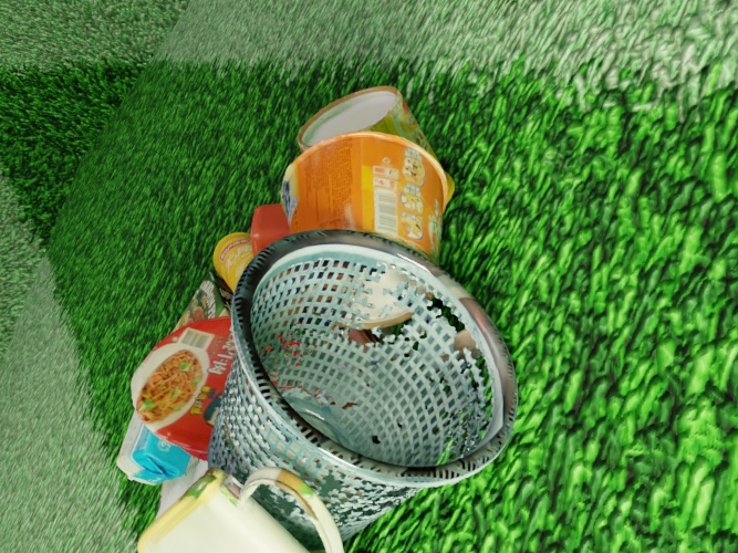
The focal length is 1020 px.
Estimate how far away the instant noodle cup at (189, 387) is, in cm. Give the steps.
Edge pixels: (229, 317), (189, 454)
Physical span parallel to the image plane ~ 15.0 cm
Span in the image = sqrt((229 - 189)**2 + (454 - 317)**2) = 143 px
Depth = focal length * physical span / span in the image = 1020 * 15.0 / 143 = 107.0 cm
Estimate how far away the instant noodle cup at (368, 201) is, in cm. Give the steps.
Edge pixels: (284, 172), (446, 206)
Physical span parallel to the image plane ~ 14.4 cm
Span in the image = sqrt((446 - 284)**2 + (206 - 172)**2) = 166 px
Depth = focal length * physical span / span in the image = 1020 * 14.4 / 166 = 88.5 cm
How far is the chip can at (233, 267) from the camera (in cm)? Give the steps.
Edge pixels: (248, 233), (219, 293)
Physical span parallel to the image plane ~ 8.5 cm
Span in the image = sqrt((248 - 219)**2 + (293 - 233)**2) = 67 px
Depth = focal length * physical span / span in the image = 1020 * 8.5 / 67 = 129.4 cm
